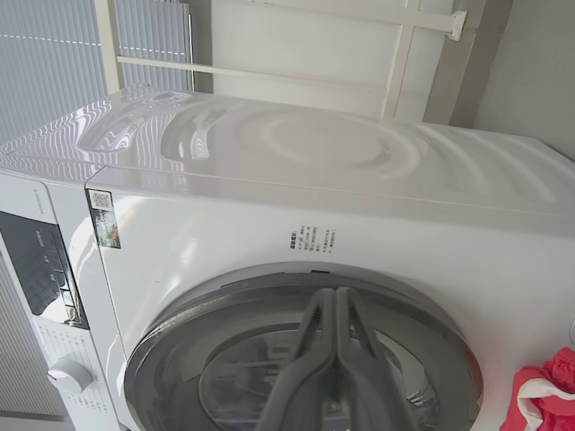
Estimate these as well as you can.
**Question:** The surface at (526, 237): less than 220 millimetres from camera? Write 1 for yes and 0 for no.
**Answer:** 0

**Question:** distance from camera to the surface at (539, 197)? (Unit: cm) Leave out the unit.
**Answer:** 47.3

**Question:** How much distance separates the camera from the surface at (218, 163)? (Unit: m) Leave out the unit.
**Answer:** 0.491

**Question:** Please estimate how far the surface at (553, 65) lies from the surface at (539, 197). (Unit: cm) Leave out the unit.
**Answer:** 55.4

